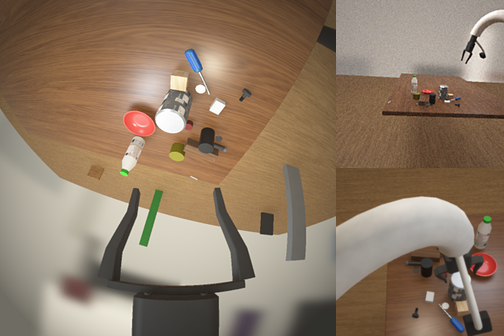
1. The cap near (189, 125) — depth?
44.9 centimetres
2. Say how far the can near (174, 110) is from the cylinder near (207, 140).
16.1 centimetres
3. Measured from the camera, is the cylinder near (207, 140) farther than the bolt near (245, 93)? (Y/N)
Y
4. Camera-to-coin near (200, 88) range?
35.0 centimetres
5. Determine whether the screwdriver near (195, 65) is located at a distance greater than 10 centimetres from the camera. (Y/N)
Y
